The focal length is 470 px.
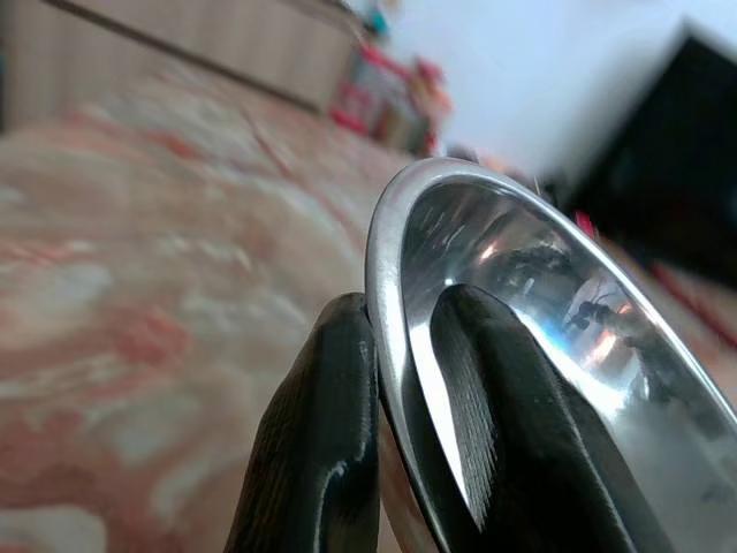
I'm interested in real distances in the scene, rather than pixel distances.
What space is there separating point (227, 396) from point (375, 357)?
178 mm

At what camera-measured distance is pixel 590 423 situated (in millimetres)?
62

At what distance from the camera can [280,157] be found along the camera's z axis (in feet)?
1.837

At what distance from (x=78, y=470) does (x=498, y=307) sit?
17.3 centimetres

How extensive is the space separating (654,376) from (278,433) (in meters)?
0.171

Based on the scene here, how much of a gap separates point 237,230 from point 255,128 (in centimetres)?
30.1

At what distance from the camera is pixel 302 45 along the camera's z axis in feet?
2.894

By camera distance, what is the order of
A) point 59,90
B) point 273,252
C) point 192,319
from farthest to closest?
point 59,90 > point 273,252 > point 192,319

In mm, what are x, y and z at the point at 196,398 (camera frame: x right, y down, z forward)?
(-83, 57, 222)

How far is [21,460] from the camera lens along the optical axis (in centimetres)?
17.0

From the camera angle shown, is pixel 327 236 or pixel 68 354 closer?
pixel 68 354

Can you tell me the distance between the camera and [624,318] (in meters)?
0.182

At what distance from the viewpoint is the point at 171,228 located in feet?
1.100

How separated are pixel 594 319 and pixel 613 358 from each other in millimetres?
17

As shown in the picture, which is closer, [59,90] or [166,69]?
[166,69]

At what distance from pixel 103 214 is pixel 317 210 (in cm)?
19.8

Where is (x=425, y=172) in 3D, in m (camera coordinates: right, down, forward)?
(0.015, -0.029, 0.129)

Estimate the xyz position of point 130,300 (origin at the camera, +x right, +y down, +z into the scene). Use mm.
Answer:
(-135, 12, 260)

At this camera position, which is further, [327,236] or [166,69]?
[166,69]

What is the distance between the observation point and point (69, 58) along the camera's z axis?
883 mm

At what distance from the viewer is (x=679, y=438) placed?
173mm

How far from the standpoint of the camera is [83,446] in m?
0.183

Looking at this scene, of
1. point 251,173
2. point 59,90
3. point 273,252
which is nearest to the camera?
point 273,252
